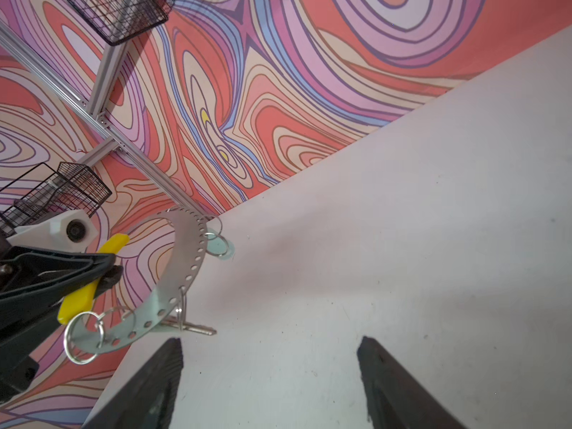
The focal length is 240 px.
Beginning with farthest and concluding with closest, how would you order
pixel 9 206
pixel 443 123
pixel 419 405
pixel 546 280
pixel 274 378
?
pixel 9 206, pixel 443 123, pixel 274 378, pixel 546 280, pixel 419 405

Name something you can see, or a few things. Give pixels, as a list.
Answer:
- keyring (190, 260)

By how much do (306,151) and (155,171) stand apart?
525 millimetres

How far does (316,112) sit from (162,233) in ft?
1.92

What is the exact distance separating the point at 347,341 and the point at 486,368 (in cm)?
9.9

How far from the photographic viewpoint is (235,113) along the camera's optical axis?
1.864ft

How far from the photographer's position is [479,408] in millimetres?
154

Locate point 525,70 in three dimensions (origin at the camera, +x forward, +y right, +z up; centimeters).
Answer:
(31.3, 28.6, 16.2)

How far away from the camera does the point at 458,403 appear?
16.1 cm

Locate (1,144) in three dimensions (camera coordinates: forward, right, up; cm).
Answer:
(52.5, -68.9, 15.9)

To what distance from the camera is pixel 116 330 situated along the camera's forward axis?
12.1cm

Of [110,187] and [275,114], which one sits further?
[110,187]

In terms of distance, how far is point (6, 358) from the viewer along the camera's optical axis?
0.431 ft

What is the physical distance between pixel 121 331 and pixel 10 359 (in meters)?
0.08

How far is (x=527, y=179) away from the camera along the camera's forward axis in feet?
0.74

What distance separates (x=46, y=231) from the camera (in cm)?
20.1

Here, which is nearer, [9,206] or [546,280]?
[546,280]

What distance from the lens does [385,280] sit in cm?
24.9
